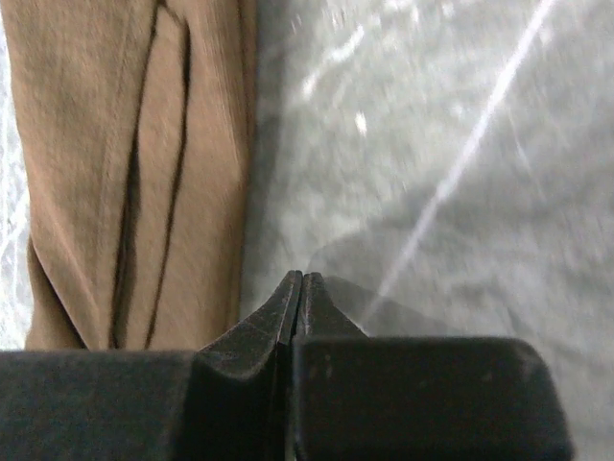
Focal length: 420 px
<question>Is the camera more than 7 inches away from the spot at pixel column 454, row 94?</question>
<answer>No</answer>
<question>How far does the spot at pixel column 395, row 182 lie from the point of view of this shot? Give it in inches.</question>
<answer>About 5.1 inches</answer>
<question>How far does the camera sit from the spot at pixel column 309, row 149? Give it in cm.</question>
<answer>About 14.6 centimetres</answer>
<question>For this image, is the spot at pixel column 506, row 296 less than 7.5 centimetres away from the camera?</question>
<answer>No</answer>
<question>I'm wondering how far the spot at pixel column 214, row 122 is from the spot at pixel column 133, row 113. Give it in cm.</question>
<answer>About 5.0 centimetres</answer>
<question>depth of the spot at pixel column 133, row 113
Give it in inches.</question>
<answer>About 7.3 inches</answer>
